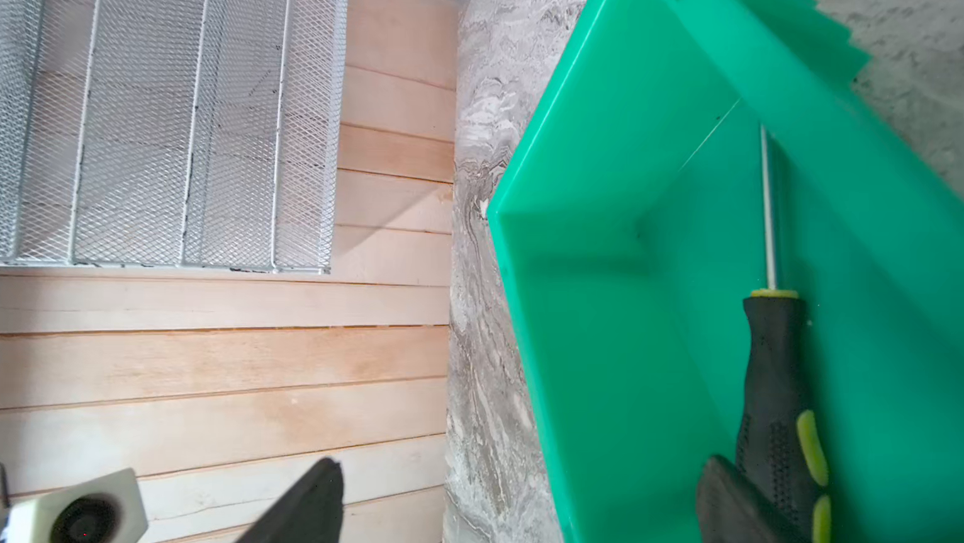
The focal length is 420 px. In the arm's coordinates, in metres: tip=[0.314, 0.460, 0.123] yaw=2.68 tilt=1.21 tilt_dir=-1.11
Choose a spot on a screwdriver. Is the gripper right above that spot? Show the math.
Screwdriver: at (773, 386)
Spot straight below the gripper: (791, 436)
Gap right in the image: about -0.004 m
Gap up in the image: about 0.013 m
Image right, in the arm's axes = (cos(yaw), sin(yaw)) = (cos(2.68), sin(2.68)) = (-0.895, 0.445)
Image up, in the arm's axes = (-sin(yaw), cos(yaw)) = (-0.445, -0.895)
Move = gap right * image right + gap up * image up = -0.004 * (-0.895, 0.445) + 0.013 * (-0.445, -0.895) = (-0.002, -0.013) m
Goal = tip + move = (0.314, 0.460) + (-0.002, -0.013) = (0.312, 0.447) m
Length of the move = sqrt((-0.002)^2 + (-0.013)^2) = 0.013 m
Lined up (within 0.02 m)? 0.013 < 0.02, so yes
